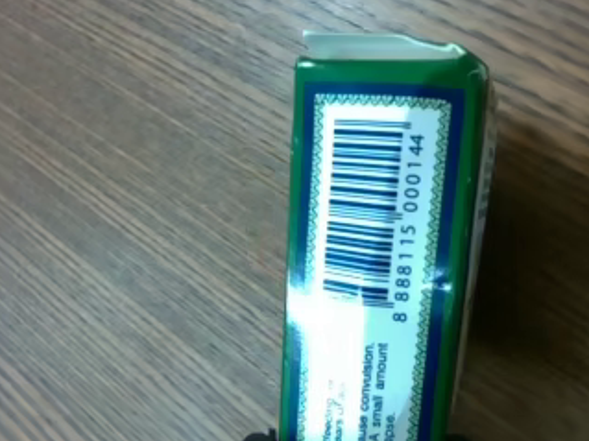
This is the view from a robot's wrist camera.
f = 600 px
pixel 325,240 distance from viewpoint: 0.077 m
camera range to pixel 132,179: 0.161 m
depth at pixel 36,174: 0.181 m
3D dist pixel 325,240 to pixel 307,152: 0.012 m
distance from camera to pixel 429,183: 0.072 m
